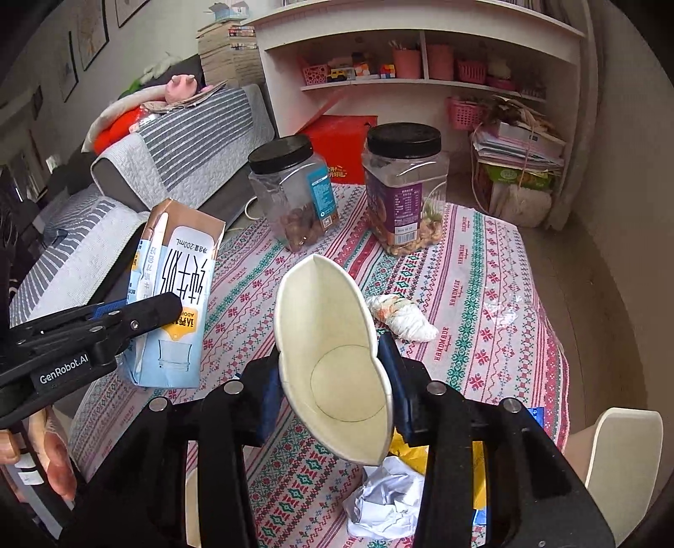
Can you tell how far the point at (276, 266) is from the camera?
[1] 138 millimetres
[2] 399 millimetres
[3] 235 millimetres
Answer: 2
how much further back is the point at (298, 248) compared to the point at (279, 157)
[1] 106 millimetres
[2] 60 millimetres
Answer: 1
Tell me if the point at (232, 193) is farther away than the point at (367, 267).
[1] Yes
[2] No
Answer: 1
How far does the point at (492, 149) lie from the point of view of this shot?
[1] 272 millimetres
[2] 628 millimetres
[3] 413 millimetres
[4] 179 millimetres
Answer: 2
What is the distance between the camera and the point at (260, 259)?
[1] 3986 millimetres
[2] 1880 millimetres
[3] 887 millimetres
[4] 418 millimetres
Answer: 4
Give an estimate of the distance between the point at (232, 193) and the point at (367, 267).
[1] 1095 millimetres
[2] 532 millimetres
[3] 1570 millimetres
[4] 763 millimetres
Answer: 4
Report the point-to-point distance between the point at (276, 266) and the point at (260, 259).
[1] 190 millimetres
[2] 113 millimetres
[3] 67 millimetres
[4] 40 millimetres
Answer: 4
